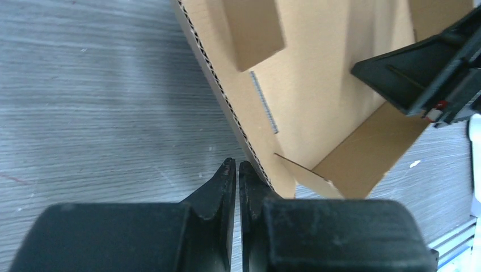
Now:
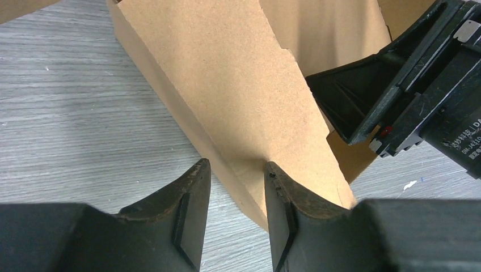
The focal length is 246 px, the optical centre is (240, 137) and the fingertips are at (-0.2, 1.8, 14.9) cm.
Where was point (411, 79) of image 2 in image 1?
[475, 51]
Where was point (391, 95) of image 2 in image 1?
[454, 67]
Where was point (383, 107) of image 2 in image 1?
[444, 78]
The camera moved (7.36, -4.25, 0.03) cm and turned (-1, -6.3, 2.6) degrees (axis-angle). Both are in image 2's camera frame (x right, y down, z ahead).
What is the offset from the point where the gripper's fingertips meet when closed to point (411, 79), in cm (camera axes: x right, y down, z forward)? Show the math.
In image 1: (475, 51)
Lens distortion: small
Without the rotation = (475, 51) rotated by (1, 6.3, -2.6) degrees = (530, 22)
Parallax in x = 530 - 411 = 119 px
Pixels from centre = 530 - 240 = 290 px
Depth = (focal length × move right - pixels from centre × move ahead) / parallax = (246 × 7.36 - 290 × 0.03) / 119 = (1810.56 - 8.7) / 119 = 1801.86 / 119 = 15.1 cm
Right of the camera ≈ 10.7 cm
Down from the camera ≈ -3.6 cm
From the fingertips = (right, down, depth) - fingertips = (10.7, -3.6, 15.1) - (-0.2, 1.8, 14.9) = (10.9, -5.4, 0.2) cm
Would the fingertips close on that exact spot? no
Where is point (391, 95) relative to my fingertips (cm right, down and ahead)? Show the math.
In image 1: (454, 67)
Lens distortion: small
Without the rotation = (454, 67) rotated by (1, 6.3, -2.6) degrees = (504, 43)
Parallax in x = 504 - 391 = 113 px
Pixels from centre = 504 - 240 = 264 px
Depth = (focal length × move right - pixels from centre × move ahead) / parallax = (246 × 7.36 - 264 × 0.03) / 113 = (1810.56 - 7.92) / 113 = 1802.64 / 113 = 16.0 cm
Right of the camera ≈ 10.0 cm
Down from the camera ≈ -2.8 cm
From the fingertips = (right, down, depth) - fingertips = (10.0, -2.8, 16.0) - (-0.2, 1.8, 14.9) = (10.2, -4.6, 1.1) cm
Would the fingertips close on that exact spot? no
